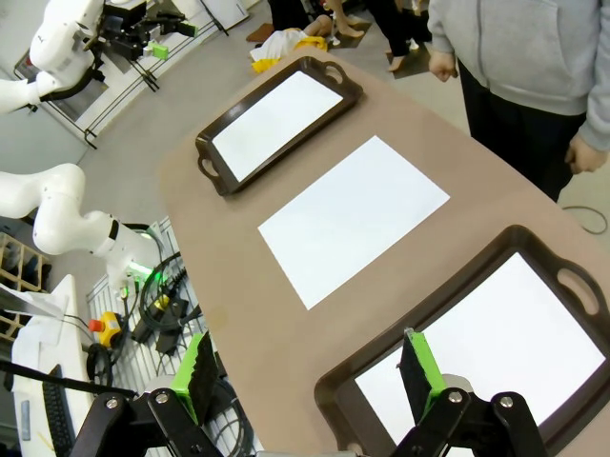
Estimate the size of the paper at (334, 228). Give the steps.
Real size ≈ 29.4 cm
Edge pixels: (283, 269), (413, 166)
Size in the image = √((413 - 283)² + (269 - 166)²) = 166 px
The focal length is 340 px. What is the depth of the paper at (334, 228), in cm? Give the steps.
Distance from the camera = focal length × real size / size in the image = 340 × 29.4 / 166 = 60.2 cm
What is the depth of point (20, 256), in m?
2.622
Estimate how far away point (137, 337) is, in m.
0.827
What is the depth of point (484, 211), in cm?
48.8
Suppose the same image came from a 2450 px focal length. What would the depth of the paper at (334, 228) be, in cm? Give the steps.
Distance from the camera = focal length × real size / size in the image = 2450 × 29.4 / 166 = 433.9 cm
